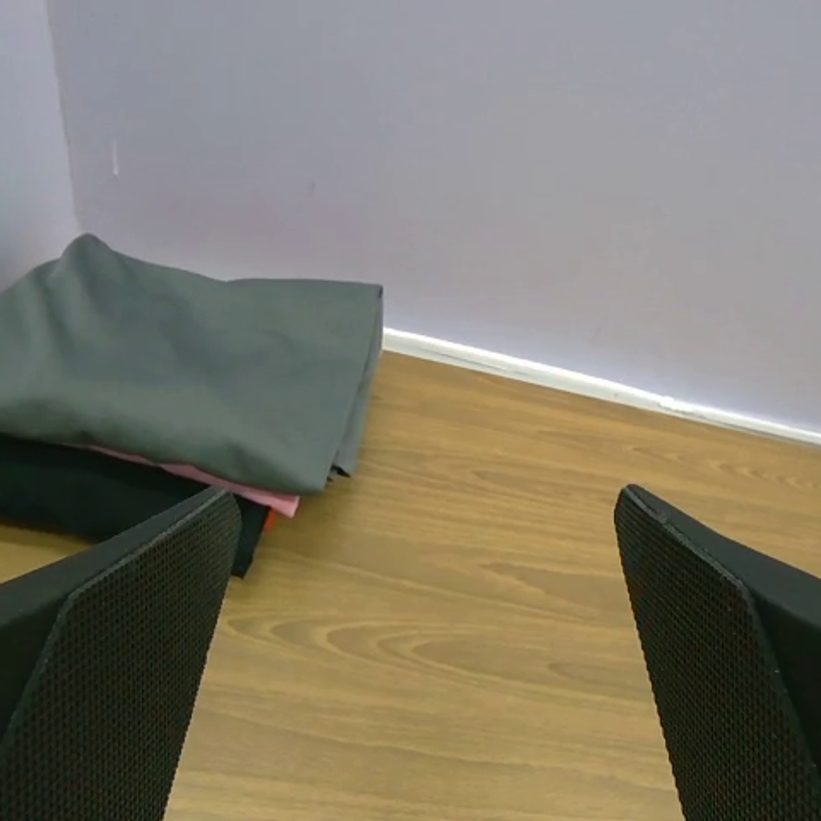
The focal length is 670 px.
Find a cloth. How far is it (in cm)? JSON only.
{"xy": [60, 488], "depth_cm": 40.9}
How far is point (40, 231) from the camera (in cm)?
57.3
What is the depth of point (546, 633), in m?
0.48
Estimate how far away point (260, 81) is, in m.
0.54
